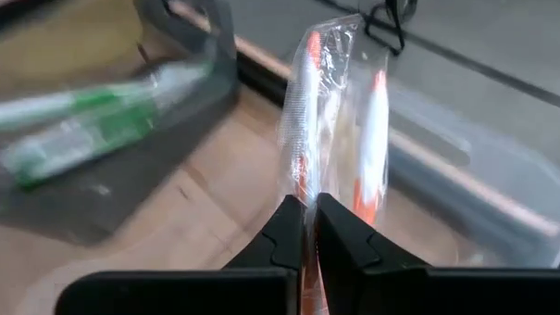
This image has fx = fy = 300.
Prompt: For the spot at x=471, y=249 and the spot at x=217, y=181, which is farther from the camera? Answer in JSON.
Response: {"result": "spot at x=217, y=181"}

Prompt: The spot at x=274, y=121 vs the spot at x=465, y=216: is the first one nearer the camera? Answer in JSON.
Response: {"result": false}

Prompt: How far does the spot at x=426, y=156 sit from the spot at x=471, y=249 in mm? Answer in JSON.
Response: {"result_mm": 65}

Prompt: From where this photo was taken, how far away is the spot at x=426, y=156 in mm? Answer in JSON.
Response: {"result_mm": 165}

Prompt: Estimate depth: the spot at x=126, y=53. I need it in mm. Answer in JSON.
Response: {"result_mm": 324}

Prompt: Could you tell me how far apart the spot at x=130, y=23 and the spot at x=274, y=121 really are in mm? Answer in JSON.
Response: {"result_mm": 233}

